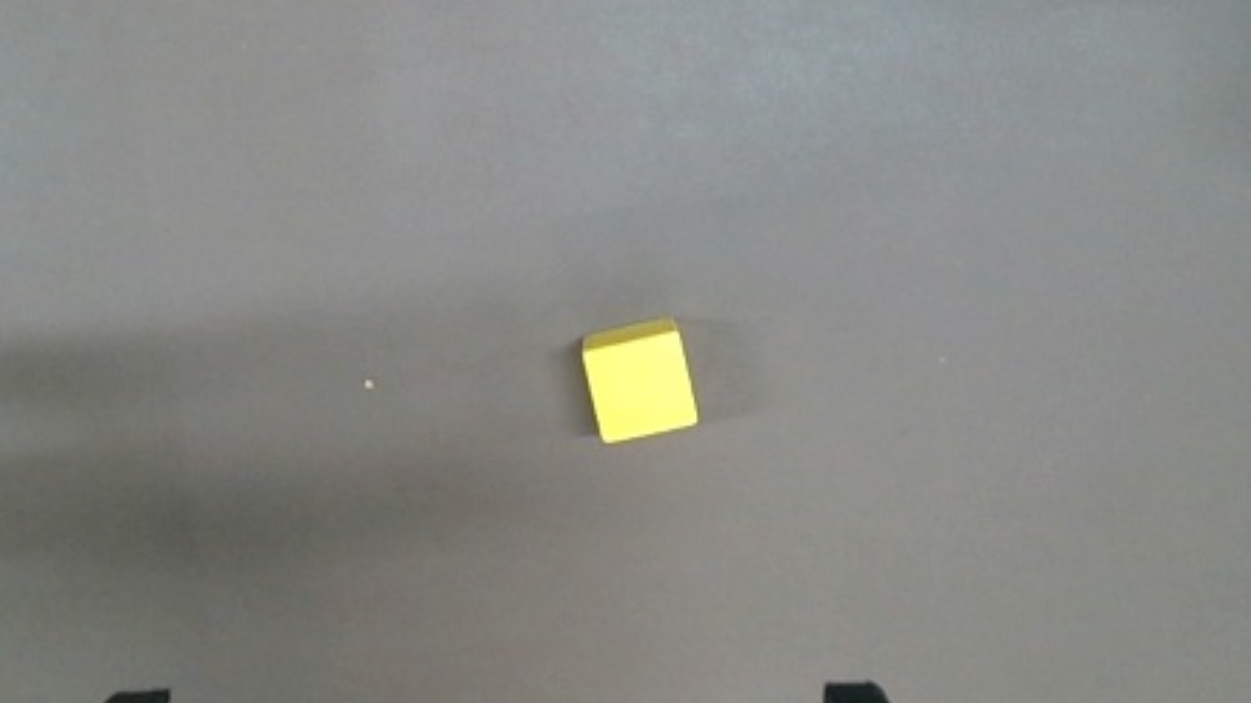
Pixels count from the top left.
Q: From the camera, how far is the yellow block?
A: 55.3 cm.
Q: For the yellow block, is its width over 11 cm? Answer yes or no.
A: No.
